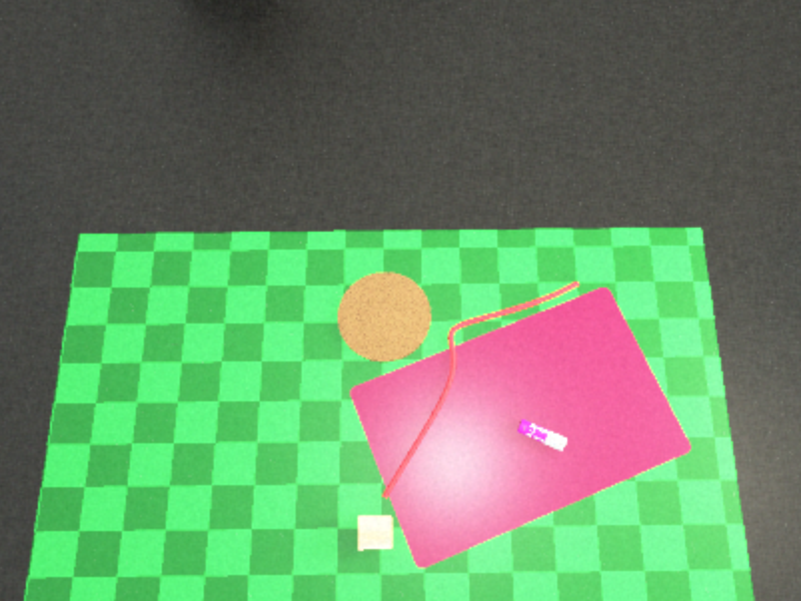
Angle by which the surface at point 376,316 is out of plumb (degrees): 90
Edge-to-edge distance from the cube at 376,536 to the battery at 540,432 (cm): 15.7
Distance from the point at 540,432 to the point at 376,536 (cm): 19.7
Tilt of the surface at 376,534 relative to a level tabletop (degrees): 0
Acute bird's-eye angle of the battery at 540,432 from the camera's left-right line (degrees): 25
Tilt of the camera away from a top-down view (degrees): 19
